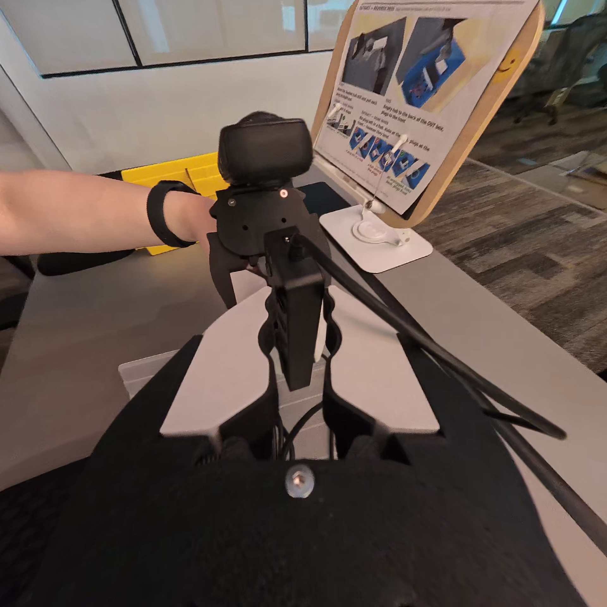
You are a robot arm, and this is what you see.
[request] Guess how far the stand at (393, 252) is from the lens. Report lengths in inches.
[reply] 20.3
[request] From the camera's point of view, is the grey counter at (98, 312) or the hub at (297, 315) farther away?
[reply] grey counter
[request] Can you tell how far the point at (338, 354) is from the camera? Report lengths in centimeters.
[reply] 8.5
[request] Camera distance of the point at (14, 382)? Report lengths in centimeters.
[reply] 36.2
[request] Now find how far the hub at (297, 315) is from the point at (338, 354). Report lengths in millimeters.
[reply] 63
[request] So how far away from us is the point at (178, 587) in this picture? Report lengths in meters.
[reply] 0.038
